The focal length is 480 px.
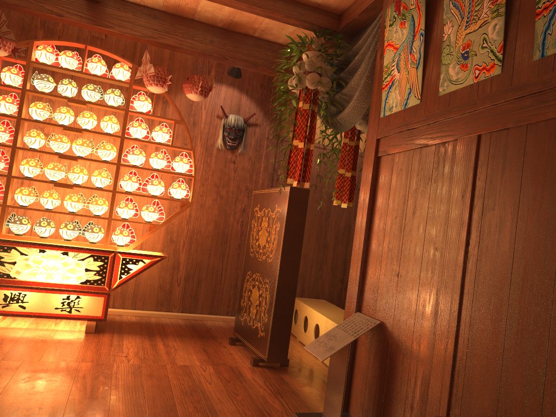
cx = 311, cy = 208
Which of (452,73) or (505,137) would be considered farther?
(452,73)

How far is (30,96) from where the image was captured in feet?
13.7

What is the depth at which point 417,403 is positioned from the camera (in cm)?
200

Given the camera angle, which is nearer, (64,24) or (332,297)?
(64,24)

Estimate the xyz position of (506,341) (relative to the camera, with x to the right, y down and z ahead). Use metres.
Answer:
(0.65, 0.44, 1.61)

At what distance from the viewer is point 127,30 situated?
3691mm

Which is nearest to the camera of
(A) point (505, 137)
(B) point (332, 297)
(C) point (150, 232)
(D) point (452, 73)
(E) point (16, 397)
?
(A) point (505, 137)

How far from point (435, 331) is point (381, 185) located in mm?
885

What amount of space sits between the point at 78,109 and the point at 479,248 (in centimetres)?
384

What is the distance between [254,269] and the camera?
3682mm

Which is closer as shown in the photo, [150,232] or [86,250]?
[86,250]

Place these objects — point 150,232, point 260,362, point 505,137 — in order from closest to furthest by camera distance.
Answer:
1. point 505,137
2. point 260,362
3. point 150,232

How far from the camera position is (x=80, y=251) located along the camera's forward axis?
142 inches

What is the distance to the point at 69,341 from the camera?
3294 mm

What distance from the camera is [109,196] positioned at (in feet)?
14.4

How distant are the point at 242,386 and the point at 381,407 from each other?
3.09 ft

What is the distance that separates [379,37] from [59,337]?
2926 millimetres

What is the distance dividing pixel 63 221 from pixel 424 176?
3.42 meters

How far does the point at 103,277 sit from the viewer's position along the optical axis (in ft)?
12.1

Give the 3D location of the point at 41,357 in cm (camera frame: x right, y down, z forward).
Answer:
(-162, 89, 287)

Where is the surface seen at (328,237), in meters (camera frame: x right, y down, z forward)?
(0.19, 0.31, 5.17)

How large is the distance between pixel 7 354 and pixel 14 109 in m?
1.84

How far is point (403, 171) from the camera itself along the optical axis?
2372 millimetres
